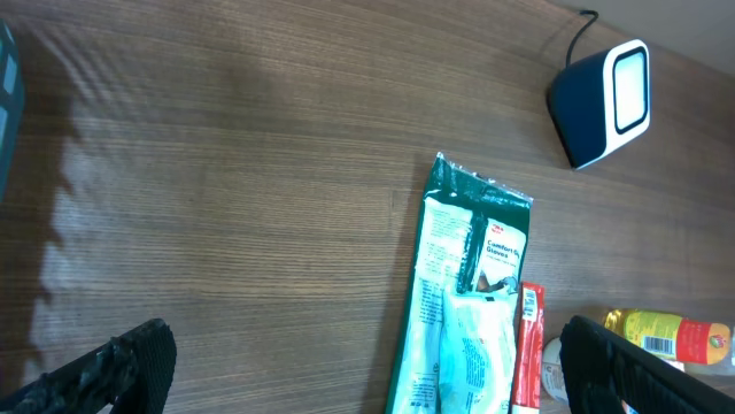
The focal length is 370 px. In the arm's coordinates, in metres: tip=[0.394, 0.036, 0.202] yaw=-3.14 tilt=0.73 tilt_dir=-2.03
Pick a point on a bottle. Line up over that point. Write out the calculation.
Bottle: pixel (678, 338)
Spot straight below the gripper: (263, 295)
Gap right in the picture: about 0.401 m
Gap up in the picture: about -0.042 m
Picture right, in the arm's axes = (cos(yaw), sin(yaw)) = (cos(-3.14), sin(-3.14)) = (-1.000, -0.002)
Picture up, in the arm's axes = (-sin(yaw), cos(yaw)) = (0.002, -1.000)
Move = gap right * picture right + gap up * picture up = 0.401 * (-1.000, -0.002) + (-0.042) * (0.002, -1.000) = (-0.401, 0.041) m
Goal = tip + move = (0.394, 0.036) + (-0.401, 0.041) = (-0.007, 0.077) m
Distance to move = sqrt((-0.401)^2 + 0.041^2) = 0.403 m
Lined up to begin with (within 0.02 m)? 0.403 >= 0.02, so no
